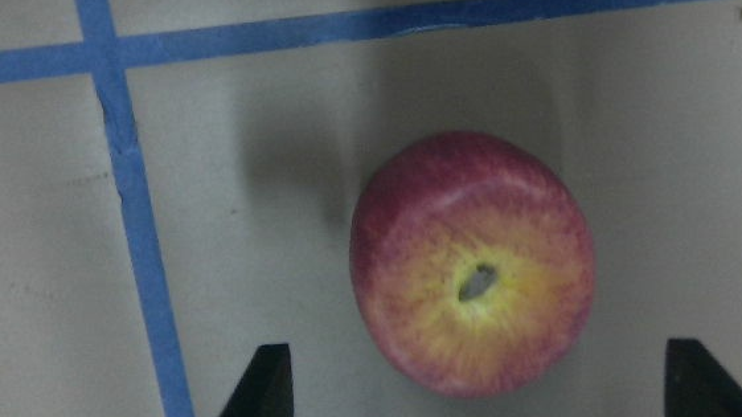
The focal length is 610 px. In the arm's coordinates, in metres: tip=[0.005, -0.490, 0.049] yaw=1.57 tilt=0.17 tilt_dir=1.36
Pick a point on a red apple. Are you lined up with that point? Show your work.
Red apple: pixel (471, 264)
Going straight down, the gripper lands at: (465, 337)
Error right in the picture ≈ 0.002 m
Error up in the picture ≈ 0.020 m
Picture right, in the arm's axes = (cos(yaw), sin(yaw)) = (cos(1.57), sin(1.57)) = (0.001, 1.000)
Picture up, in the arm's axes = (-sin(yaw), cos(yaw)) = (-1.000, 0.001)
Move = error right · picture right + error up · picture up = 0.002 · (0.001, 1.000) + 0.020 · (-1.000, 0.001) = (-0.020, 0.002) m
Target = tip + move = (0.005, -0.490) + (-0.020, 0.002) = (-0.015, -0.488) m
Length of the move = √((-0.020)² + 0.002²) = 0.02010 m
Lined up (within 0.02 m)? 0.02010 ≥ 0.02, so no
